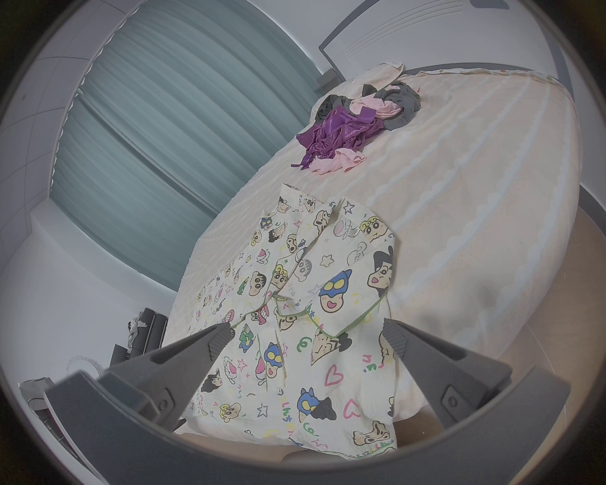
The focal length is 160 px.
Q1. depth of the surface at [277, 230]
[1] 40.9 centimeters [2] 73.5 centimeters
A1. 1

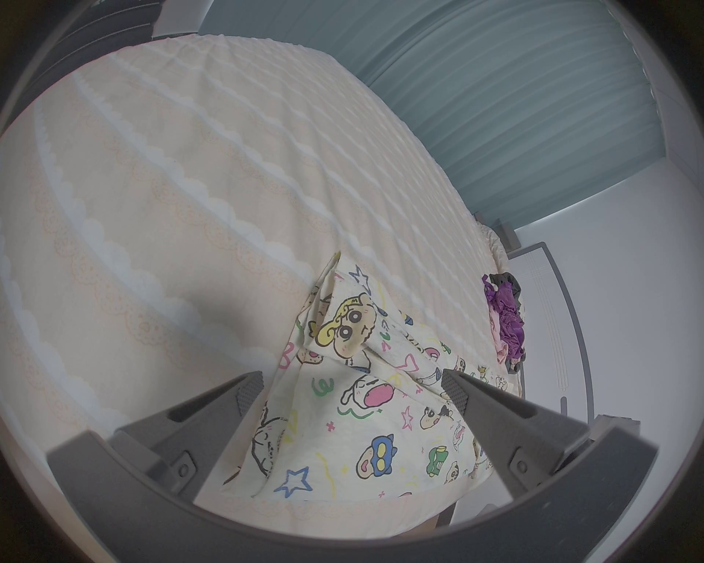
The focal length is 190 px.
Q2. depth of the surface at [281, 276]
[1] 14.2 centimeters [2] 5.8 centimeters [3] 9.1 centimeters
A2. 1

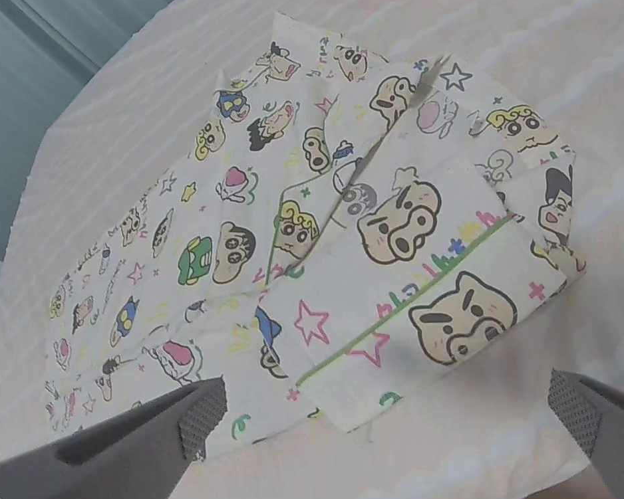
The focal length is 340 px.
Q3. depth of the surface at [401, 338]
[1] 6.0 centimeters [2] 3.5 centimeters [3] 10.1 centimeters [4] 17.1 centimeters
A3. 4

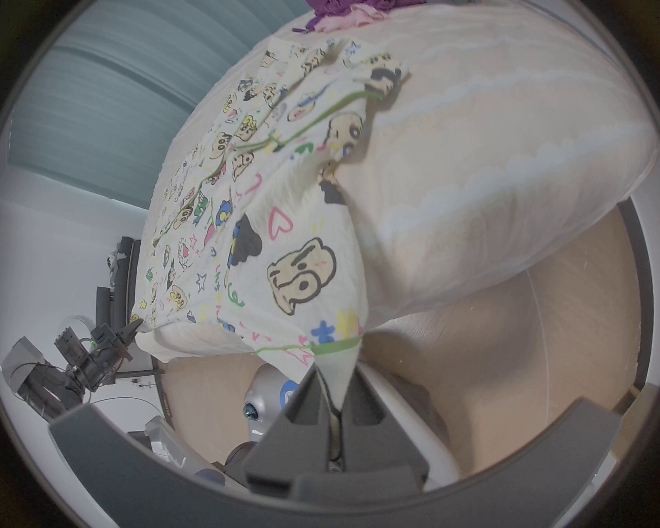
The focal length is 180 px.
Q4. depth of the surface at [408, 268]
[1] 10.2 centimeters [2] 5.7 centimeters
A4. 1

